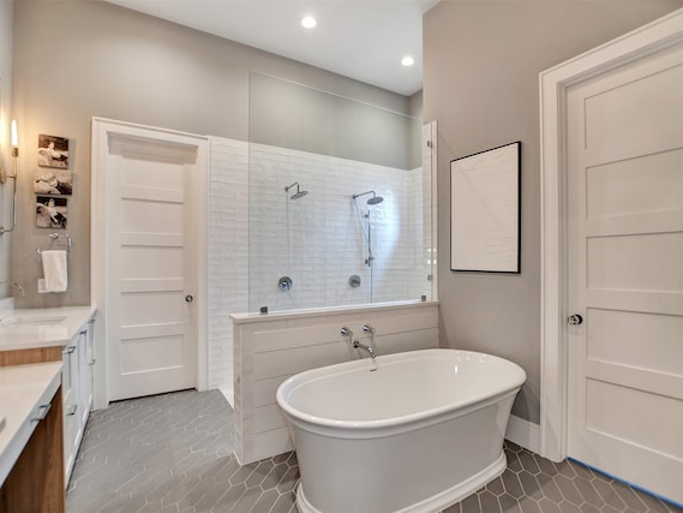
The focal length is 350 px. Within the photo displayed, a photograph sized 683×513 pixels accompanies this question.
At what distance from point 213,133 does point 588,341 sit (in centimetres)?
345

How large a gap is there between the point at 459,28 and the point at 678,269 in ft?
7.33

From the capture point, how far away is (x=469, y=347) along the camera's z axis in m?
2.63

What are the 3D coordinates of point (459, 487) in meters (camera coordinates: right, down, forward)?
(0.61, 1.18, 1.80)

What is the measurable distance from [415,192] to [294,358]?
5.60 feet

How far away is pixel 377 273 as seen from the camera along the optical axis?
2867 millimetres

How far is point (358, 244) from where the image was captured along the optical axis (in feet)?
9.37

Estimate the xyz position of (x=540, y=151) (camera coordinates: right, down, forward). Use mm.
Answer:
(1239, -648, 2153)

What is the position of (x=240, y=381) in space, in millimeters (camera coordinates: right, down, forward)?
(-605, 754, 2159)

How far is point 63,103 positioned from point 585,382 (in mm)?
4216

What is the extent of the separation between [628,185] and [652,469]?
1.48 m

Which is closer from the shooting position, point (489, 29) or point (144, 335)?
point (489, 29)

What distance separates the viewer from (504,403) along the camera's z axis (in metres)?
1.93

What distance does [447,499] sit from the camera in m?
1.74

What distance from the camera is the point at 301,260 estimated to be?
8.45 feet

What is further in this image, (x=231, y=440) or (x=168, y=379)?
(x=168, y=379)

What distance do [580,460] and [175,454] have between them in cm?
248

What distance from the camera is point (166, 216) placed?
3318mm

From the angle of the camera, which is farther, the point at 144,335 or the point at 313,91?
the point at 144,335

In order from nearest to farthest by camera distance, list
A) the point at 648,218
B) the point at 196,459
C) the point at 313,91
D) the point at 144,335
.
the point at 648,218 < the point at 196,459 < the point at 313,91 < the point at 144,335

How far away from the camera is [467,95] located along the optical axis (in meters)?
2.64

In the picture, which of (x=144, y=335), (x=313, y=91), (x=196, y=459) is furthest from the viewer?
(x=144, y=335)

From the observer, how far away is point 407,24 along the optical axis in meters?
3.18
